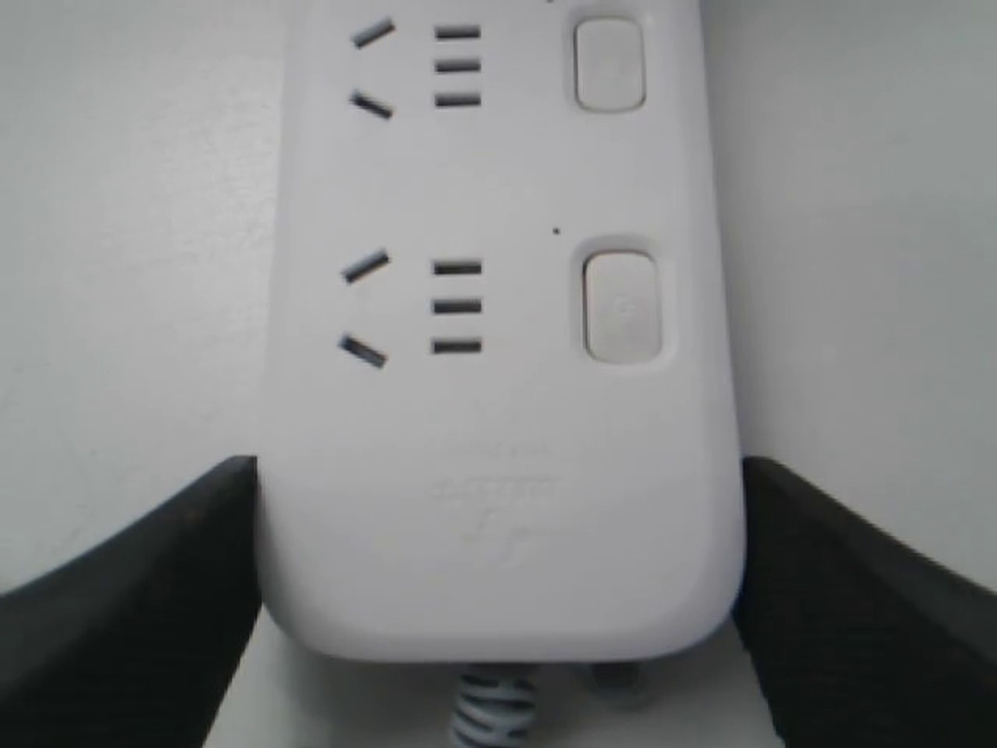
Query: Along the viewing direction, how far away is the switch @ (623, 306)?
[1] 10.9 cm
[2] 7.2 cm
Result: 1
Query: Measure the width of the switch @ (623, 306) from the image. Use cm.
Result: 1.1 cm
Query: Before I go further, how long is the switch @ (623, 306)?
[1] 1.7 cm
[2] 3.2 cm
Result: 1
